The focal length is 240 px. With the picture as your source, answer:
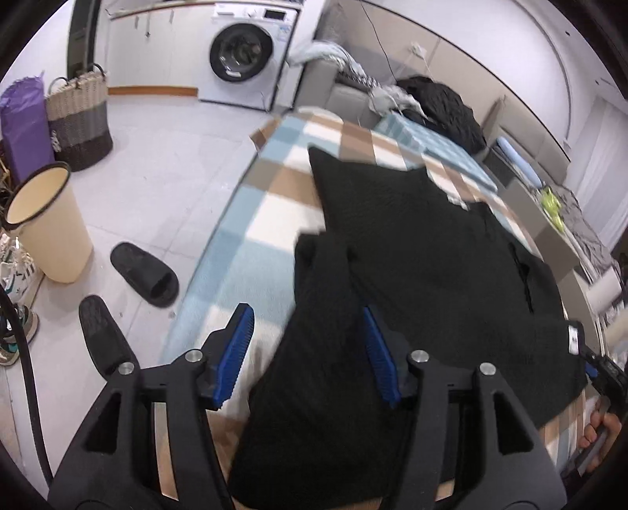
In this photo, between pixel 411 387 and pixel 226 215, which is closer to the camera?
pixel 411 387

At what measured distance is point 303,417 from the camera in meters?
0.102

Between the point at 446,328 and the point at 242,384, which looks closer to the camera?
the point at 242,384

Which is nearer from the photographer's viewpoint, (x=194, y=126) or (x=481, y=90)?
(x=194, y=126)

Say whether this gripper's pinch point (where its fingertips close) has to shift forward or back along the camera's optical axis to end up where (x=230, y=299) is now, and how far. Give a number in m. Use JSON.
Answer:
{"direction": "forward", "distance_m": 0.045}

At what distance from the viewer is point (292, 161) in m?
0.332

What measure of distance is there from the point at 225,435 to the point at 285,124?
1.540 ft

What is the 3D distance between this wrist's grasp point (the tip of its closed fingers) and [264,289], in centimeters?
6.8

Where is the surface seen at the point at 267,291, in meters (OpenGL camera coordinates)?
(-0.031, -0.033, -0.189)

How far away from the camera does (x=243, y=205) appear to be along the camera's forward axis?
9.67 inches

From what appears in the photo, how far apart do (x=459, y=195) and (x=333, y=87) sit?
1.450 meters

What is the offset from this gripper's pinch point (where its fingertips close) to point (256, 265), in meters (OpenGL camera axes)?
(-0.042, 0.021, -0.072)

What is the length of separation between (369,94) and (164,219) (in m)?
1.561

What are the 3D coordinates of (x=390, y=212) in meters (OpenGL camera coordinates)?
(0.096, 0.043, -0.270)

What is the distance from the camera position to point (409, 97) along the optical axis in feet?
4.551

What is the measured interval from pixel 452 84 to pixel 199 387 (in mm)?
3170

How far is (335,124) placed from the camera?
0.498 m

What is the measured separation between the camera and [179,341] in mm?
142

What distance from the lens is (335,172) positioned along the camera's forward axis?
0.945ft

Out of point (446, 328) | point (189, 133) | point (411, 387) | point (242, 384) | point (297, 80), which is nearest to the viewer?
point (411, 387)

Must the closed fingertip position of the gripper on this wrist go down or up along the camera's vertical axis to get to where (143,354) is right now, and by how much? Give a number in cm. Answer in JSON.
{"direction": "down", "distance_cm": 26.7}

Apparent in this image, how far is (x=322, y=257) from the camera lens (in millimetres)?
182

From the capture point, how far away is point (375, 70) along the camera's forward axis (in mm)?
1898

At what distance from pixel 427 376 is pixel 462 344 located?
150mm

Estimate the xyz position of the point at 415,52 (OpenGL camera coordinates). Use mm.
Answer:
(1118, 2035, -1721)

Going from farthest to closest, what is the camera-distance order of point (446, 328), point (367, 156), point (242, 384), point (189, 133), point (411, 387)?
point (189, 133) > point (367, 156) > point (446, 328) > point (242, 384) > point (411, 387)

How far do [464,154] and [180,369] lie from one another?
6.196ft
